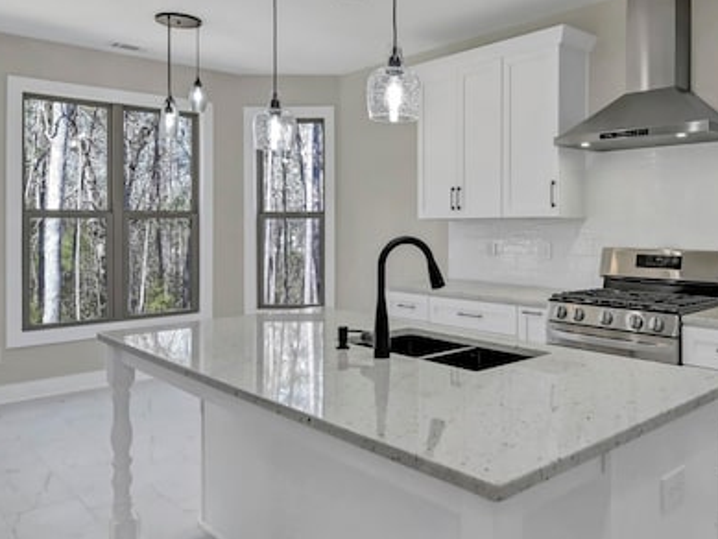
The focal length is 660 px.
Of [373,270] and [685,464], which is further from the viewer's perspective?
[373,270]

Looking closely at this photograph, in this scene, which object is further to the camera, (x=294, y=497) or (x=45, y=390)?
(x=45, y=390)

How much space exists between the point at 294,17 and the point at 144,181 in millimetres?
2198

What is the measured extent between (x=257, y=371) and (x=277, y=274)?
4.29 meters

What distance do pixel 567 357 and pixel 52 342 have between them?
4.53m

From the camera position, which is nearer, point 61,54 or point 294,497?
point 294,497

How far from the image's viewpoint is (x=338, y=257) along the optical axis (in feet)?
19.9

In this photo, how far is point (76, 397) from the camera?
5400 millimetres

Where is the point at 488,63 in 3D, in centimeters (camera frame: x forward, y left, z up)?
(416, -83, 133)

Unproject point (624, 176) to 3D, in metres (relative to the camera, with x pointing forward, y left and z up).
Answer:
(3.77, -1.59, 0.56)

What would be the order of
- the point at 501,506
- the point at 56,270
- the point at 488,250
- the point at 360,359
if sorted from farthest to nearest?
the point at 56,270, the point at 488,250, the point at 360,359, the point at 501,506

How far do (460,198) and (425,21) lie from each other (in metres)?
1.21

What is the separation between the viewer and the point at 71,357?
5580mm

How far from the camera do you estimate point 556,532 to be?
1.56m

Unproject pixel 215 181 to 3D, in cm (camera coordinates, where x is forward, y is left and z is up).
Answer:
(602, 124, 78)

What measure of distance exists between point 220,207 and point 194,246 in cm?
40

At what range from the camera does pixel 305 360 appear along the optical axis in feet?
6.97

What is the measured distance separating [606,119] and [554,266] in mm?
1124

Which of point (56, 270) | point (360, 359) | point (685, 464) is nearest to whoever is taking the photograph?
point (685, 464)

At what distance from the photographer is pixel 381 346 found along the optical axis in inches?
83.2

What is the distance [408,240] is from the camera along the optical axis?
2.03 metres

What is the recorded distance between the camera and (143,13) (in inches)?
174

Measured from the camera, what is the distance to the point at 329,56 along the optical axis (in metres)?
5.34
